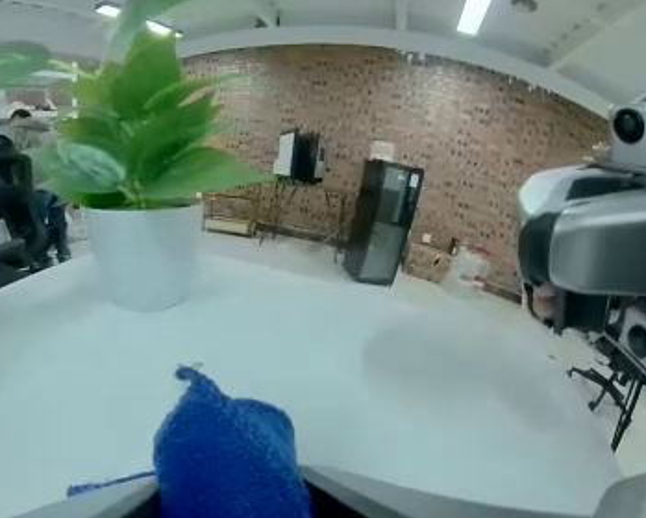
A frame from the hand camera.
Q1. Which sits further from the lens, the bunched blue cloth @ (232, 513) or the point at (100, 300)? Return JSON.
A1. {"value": "point at (100, 300)"}

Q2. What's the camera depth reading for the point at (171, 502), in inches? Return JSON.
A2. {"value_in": 2.4}

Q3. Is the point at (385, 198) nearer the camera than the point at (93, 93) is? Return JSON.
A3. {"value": false}

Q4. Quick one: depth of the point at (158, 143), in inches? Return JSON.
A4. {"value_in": 6.6}

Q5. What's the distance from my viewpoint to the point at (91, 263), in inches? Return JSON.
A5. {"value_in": 9.8}

